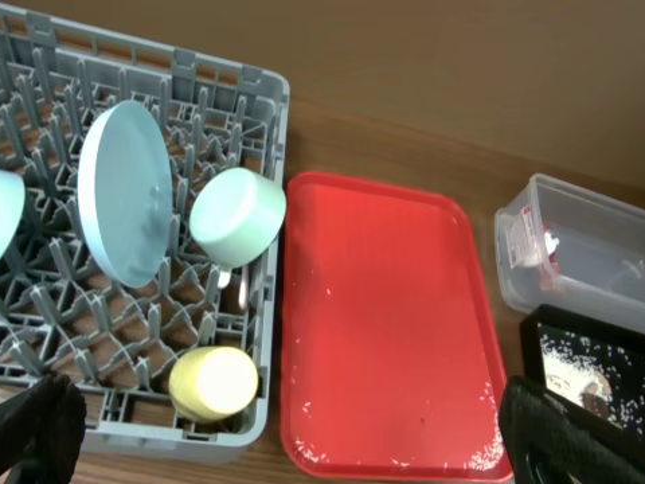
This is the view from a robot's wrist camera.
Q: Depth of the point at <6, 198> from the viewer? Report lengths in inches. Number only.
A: 14.9
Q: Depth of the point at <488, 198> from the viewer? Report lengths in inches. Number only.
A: 30.2
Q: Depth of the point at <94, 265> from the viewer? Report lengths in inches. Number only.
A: 18.9
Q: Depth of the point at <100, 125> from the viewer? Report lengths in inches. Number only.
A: 13.9
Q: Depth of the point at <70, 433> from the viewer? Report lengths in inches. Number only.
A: 3.4
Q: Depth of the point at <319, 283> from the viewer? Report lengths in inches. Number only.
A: 22.6
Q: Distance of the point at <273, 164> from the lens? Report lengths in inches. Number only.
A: 21.0
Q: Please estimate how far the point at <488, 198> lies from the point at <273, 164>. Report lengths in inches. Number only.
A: 16.4
